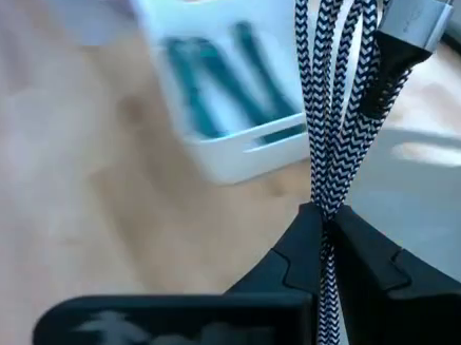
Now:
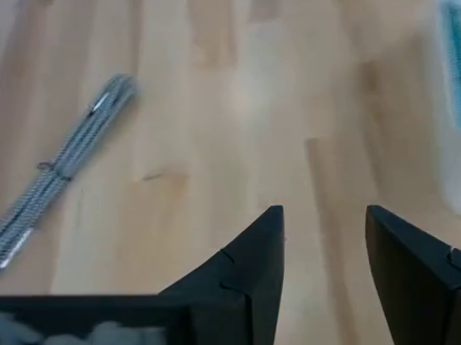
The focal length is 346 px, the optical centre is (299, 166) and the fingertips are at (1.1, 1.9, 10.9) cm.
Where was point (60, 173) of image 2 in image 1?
out of view
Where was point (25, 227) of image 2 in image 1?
out of view
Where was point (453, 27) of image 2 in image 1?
[173, 54]
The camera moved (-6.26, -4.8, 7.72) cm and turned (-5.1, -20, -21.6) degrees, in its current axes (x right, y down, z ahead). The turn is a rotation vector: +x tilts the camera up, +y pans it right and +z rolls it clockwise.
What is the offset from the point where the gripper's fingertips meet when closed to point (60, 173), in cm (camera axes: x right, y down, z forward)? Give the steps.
In image 1: out of view, so can't triangulate
Depth ≈ 24.2 cm
Right of the camera ≈ -17.0 cm
Down from the camera ≈ 0.5 cm
From the fingertips = (right, down, depth) - fingertips = (-17.0, 0.5, 24.2) - (1.1, 1.9, 10.9) = (-18.1, -1.4, 13.3) cm
If I closed now, would that point be between the fingertips? no
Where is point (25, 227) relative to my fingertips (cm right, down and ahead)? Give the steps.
In image 1: out of view, so can't triangulate
Depth ≈ 23.1 cm
Right of the camera ≈ -18.6 cm
Down from the camera ≈ 4.1 cm
From the fingertips = (right, down, depth) - fingertips = (-18.6, 4.1, 23.1) - (1.1, 1.9, 10.9) = (-19.7, 2.2, 12.2) cm
If I closed now, would that point be between the fingertips? no
